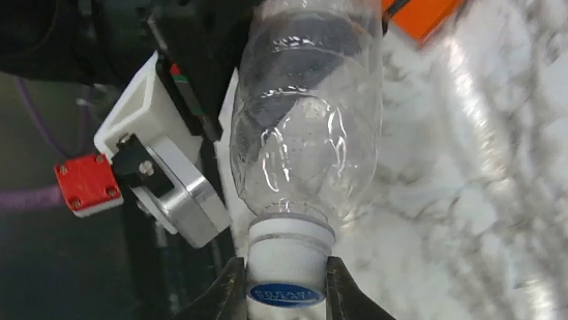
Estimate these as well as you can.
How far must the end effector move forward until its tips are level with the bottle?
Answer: Roughly 37 mm.
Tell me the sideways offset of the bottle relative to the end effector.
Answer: Roughly 6 mm to the right for the bottle.
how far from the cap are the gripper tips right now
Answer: My estimate: 16 mm.
